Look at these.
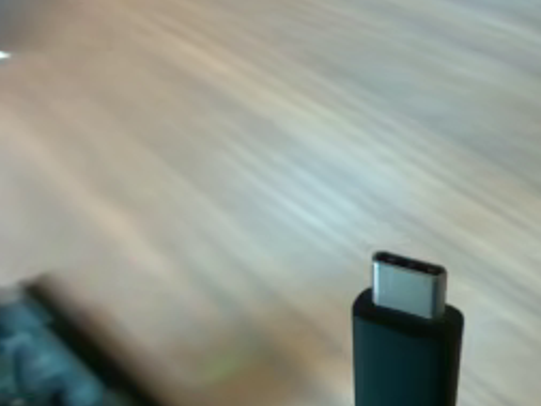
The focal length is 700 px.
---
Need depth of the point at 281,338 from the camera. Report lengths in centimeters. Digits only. 31.4
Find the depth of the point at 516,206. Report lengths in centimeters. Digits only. 20.7
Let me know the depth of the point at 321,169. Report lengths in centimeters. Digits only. 26.7
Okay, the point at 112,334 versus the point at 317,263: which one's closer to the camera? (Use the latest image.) point at 317,263
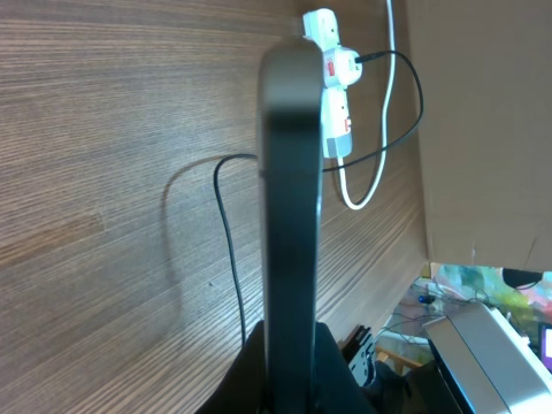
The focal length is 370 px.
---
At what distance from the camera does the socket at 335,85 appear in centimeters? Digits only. 51.2
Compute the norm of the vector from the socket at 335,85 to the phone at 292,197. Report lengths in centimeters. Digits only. 49.3
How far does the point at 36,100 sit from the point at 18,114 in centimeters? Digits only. 1.6
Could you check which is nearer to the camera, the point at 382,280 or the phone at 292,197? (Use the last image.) phone at 292,197
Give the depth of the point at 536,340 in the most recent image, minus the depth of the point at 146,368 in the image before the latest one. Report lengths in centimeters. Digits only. 157.8
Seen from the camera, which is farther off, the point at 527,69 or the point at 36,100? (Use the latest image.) point at 527,69
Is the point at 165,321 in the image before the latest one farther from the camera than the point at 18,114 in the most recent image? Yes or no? yes
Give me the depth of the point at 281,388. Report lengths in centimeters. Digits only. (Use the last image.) 6.9
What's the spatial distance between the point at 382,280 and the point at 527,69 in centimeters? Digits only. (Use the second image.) 48.5
